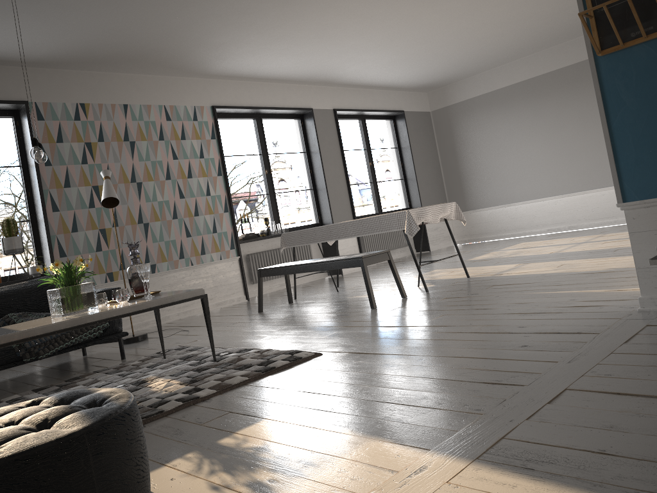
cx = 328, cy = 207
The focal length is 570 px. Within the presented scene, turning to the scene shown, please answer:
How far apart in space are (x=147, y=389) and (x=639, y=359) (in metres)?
2.54

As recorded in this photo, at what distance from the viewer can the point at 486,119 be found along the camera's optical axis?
33.6 feet

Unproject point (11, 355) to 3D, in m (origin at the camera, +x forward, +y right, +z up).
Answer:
(4.00, -2.24, -1.04)

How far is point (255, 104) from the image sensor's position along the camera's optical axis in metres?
8.07

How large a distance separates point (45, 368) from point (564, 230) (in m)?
7.85

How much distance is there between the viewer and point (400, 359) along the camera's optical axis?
118 inches

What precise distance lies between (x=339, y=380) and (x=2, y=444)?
5.23 feet

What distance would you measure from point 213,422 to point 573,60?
854cm

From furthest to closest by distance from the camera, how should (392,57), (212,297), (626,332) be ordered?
(392,57)
(212,297)
(626,332)

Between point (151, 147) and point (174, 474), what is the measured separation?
17.7ft

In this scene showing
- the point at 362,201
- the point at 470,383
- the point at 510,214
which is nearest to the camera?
the point at 470,383

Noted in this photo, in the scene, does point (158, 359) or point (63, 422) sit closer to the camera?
point (63, 422)

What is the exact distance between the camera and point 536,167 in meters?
9.66

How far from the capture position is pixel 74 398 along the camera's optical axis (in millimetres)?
1900

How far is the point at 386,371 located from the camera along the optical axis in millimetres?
2806

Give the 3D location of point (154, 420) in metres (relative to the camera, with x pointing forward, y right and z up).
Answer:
(2.69, -0.82, -1.01)

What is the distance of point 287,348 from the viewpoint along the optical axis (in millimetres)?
3843

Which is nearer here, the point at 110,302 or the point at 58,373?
the point at 110,302

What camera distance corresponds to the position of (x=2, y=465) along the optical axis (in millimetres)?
1389

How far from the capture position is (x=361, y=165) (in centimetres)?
5600

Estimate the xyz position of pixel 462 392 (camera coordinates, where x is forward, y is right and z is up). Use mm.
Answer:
(2290, 542, -745)

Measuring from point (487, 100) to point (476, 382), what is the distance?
851 cm
